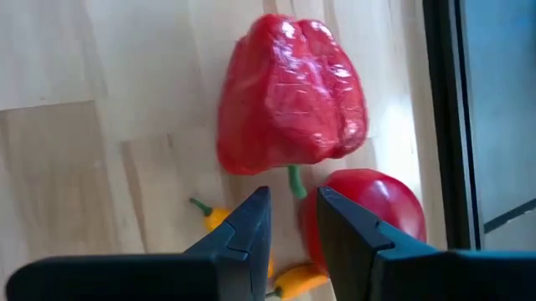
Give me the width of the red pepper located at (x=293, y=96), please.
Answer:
6.9 centimeters
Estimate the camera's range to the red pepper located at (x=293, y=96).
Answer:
10.5 centimeters
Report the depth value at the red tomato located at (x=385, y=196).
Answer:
13.9 centimeters
